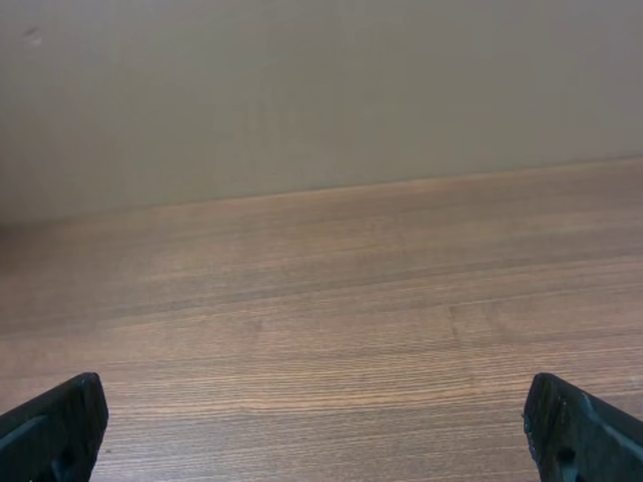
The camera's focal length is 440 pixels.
- Distance of the spot at pixel x=330, y=35 from the lens? No need to be exact.
- 21 in
- I need to know which is nearer the camera, the spot at pixel x=294, y=58 or the spot at pixel x=42, y=194.
- The spot at pixel x=294, y=58
- What is the direct line distance between the spot at pixel x=208, y=26 and the spot at pixel x=339, y=269? No need to be exact.
- 13 in
- Is the spot at pixel x=174, y=177 nearer than 55 in to the camera or not? Write 1 for yes and 0 for no.
- 1
- How much larger is the depth of the spot at pixel x=208, y=26 than that of the spot at pixel x=339, y=269? No need to be exact.
- 3 in
- please estimate depth for the spot at pixel x=587, y=162
No need to be exact.
- 23 in
